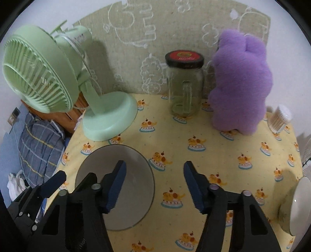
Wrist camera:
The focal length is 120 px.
Along the viewing direction, how far away is the red lid at column 184, row 59, in cm? Number only. 16.7
Along the viewing direction, how far away is the green desk fan at column 58, row 81, in cm? Number only. 10.2
Along the viewing direction, how far away is point column 177, row 57, in cm? Number only. 17.3
Along the viewing direction, how far away is the purple plush at column 241, row 83, in cm? Number only. 15.4
Along the viewing direction, how far away is point column 220, row 187, in cm? Number only. 7.1
Along the viewing direction, how far away is point column 192, row 128, in cm? Number only. 25.4
how far is it the red lid at column 184, row 59 to the green desk fan at column 58, row 81
Answer in cm. Number only. 19.0
Say the depth of point column 121, row 111. Answer in cm. Number only. 28.8
